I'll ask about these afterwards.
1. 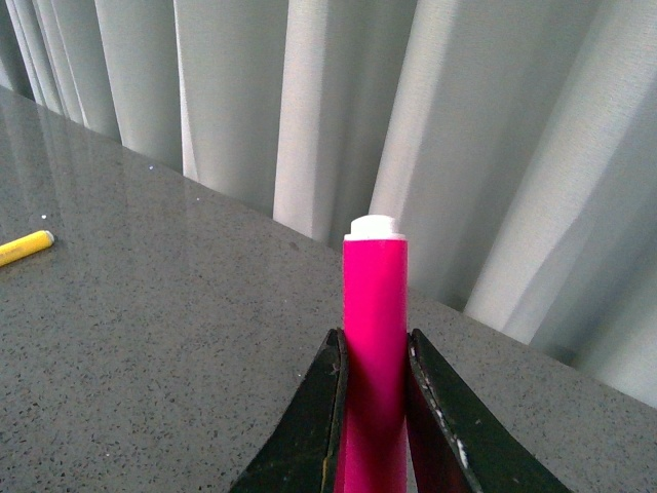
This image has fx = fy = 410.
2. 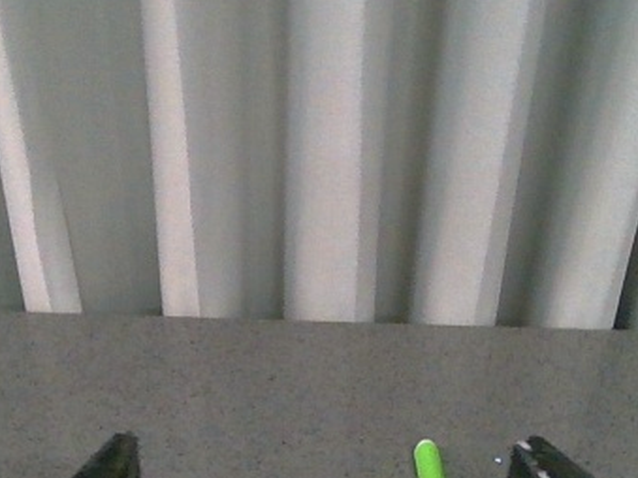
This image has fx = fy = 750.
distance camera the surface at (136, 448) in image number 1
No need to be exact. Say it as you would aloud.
twenty-five centimetres
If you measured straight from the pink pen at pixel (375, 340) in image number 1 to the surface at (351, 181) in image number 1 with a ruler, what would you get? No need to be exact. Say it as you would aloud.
thirty-eight centimetres
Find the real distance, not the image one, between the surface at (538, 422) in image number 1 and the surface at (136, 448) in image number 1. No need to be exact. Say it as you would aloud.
twenty-eight centimetres
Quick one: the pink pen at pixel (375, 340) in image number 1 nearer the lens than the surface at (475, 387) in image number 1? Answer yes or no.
yes
